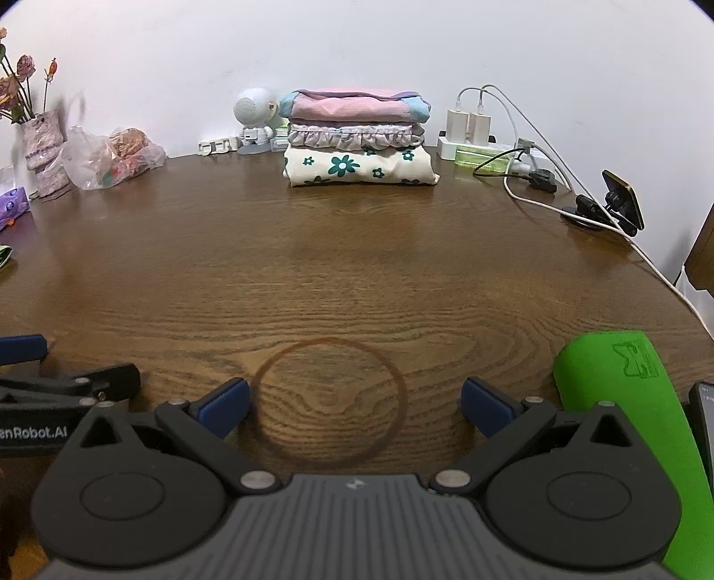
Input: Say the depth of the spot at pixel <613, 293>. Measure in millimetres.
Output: Around 225 millimetres.
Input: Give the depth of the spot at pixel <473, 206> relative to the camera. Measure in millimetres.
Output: Approximately 350 millimetres.
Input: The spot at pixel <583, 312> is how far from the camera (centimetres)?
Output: 20.6 centimetres from the camera.
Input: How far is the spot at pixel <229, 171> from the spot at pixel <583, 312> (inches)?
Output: roughly 20.1 inches
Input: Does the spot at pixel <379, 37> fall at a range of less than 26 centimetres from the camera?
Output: Nope
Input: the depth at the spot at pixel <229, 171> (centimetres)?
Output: About 47.6 centimetres from the camera.
